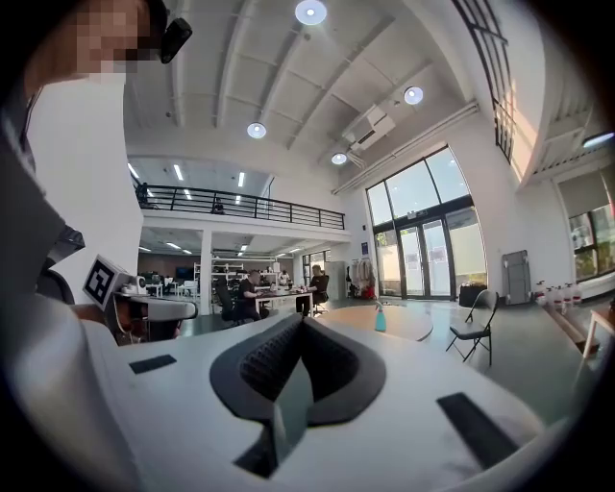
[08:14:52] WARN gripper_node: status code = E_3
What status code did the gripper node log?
The gripper node logged status code E_3.

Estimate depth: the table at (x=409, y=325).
0.80 meters

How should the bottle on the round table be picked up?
Grip it gently around the body, keeping it upright.

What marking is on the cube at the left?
It has a black-and-white square marker pattern, like a fiducial tag.

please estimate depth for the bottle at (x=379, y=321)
0.86 meters

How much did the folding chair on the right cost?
The photo can't show what the chair cost, so I can't tell.

